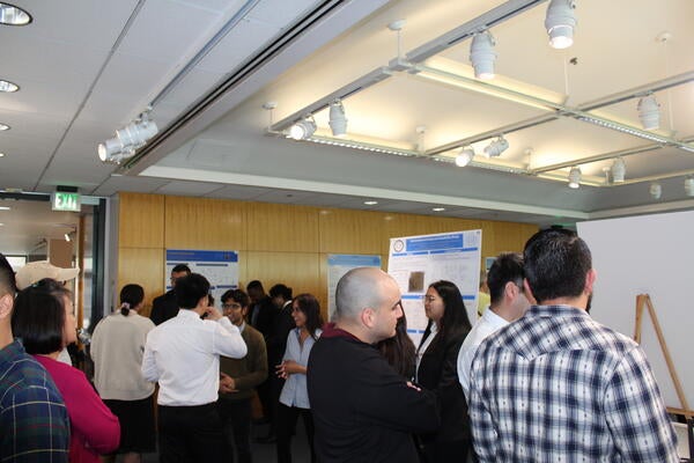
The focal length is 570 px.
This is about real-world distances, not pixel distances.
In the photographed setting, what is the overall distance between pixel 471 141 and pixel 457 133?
62 centimetres

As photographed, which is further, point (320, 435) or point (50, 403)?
point (320, 435)

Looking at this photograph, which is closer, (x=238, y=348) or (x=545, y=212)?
(x=238, y=348)

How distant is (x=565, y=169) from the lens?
8383mm

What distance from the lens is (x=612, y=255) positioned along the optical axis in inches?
172

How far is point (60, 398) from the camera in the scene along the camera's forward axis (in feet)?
5.12

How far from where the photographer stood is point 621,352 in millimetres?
1449

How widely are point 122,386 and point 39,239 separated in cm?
1134

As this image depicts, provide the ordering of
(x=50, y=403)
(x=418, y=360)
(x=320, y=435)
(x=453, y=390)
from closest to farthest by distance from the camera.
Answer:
(x=50, y=403), (x=320, y=435), (x=453, y=390), (x=418, y=360)

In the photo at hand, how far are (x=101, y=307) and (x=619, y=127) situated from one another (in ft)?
22.4

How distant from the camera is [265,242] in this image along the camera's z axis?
27.3 ft

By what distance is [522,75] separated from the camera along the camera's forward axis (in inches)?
199

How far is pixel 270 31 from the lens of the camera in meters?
3.00

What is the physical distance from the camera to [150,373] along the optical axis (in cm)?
364

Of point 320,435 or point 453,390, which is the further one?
point 453,390

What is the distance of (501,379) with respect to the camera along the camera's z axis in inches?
67.2

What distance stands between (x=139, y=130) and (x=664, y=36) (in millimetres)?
4024

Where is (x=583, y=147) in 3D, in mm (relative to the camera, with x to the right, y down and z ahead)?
(3118, -1106, 7469)

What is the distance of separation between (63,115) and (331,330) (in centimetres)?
318

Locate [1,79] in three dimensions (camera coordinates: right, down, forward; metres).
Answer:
(-2.18, -0.96, 3.57)

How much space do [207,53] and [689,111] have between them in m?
5.25

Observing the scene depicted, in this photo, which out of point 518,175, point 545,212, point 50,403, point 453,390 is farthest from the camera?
point 545,212

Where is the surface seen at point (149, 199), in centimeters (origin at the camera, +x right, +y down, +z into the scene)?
(-258, -42, 742)
